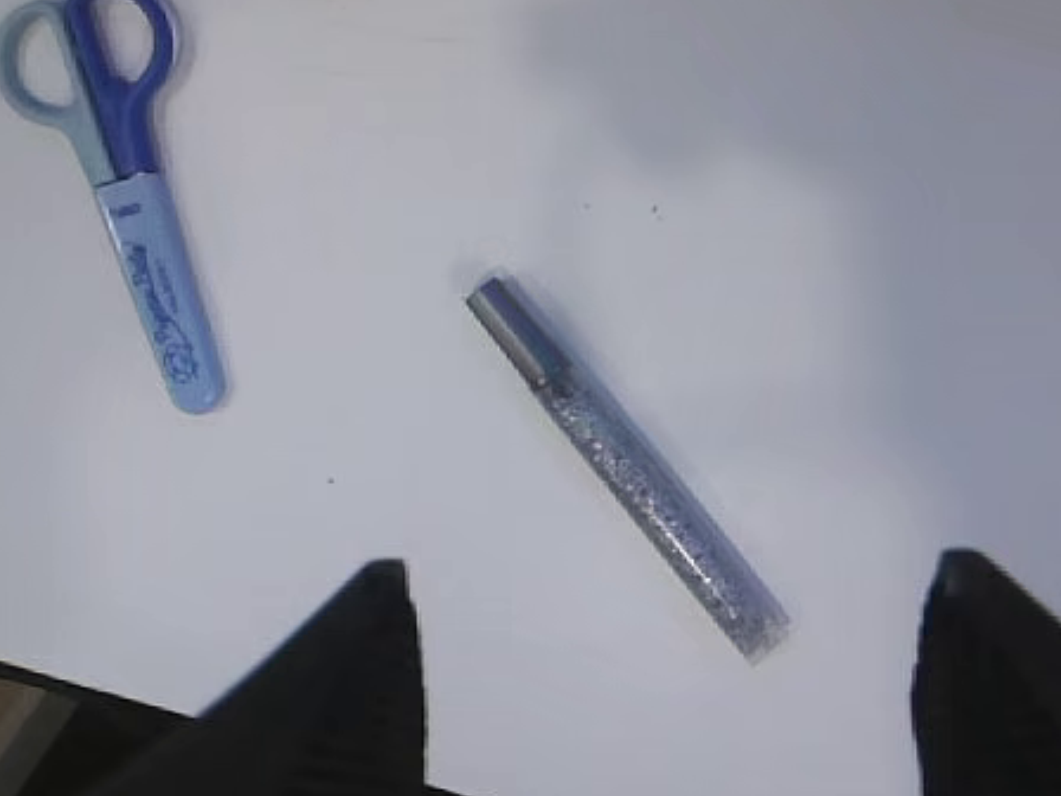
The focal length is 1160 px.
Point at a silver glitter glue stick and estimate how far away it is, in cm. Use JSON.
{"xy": [654, 496], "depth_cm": 32.0}
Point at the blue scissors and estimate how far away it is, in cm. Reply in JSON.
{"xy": [107, 117], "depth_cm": 32.4}
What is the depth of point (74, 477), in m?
0.343
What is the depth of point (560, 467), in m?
0.332
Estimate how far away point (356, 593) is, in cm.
10.8
